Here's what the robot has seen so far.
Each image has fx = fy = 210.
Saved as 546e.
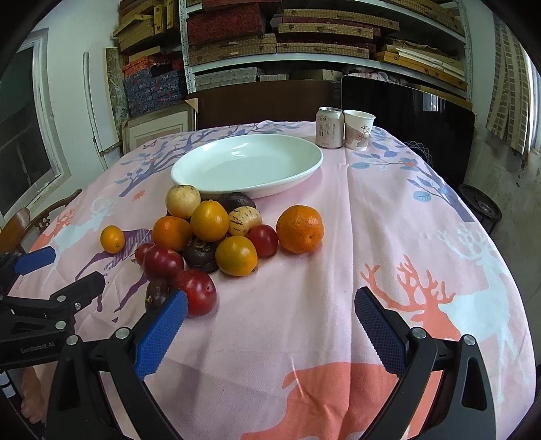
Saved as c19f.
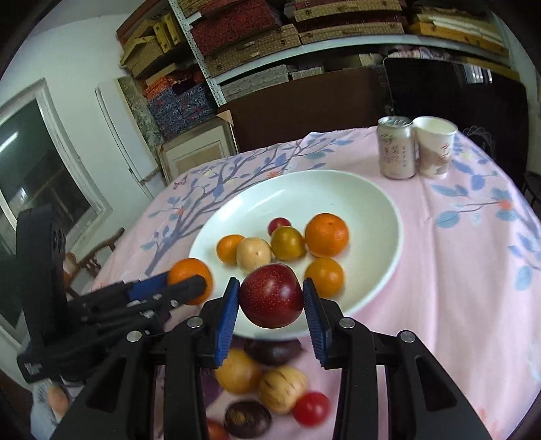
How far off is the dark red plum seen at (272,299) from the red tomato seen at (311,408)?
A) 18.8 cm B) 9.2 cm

B

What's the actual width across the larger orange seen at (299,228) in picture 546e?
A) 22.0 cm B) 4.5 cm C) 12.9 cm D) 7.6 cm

B

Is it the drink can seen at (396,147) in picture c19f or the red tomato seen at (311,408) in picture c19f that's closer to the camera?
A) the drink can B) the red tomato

B

